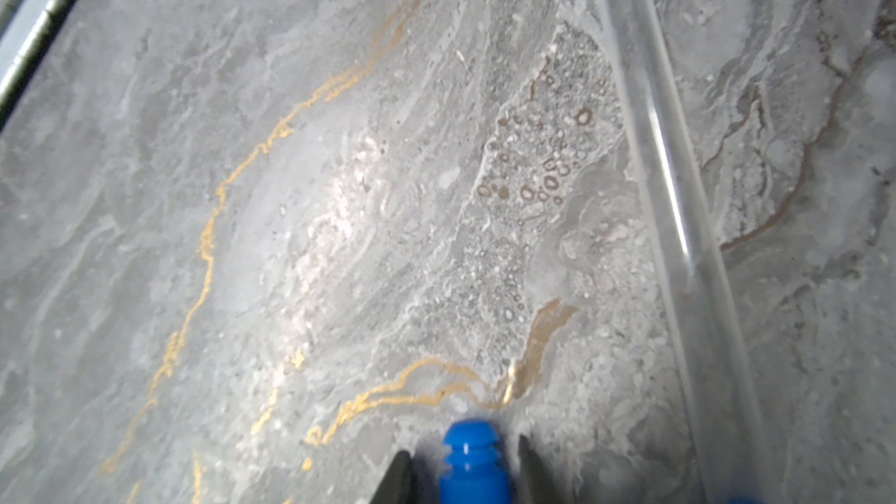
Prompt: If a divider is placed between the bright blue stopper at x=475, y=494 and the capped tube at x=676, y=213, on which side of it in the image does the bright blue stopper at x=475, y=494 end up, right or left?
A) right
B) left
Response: B

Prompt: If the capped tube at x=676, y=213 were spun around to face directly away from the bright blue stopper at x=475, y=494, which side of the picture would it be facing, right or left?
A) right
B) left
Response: A

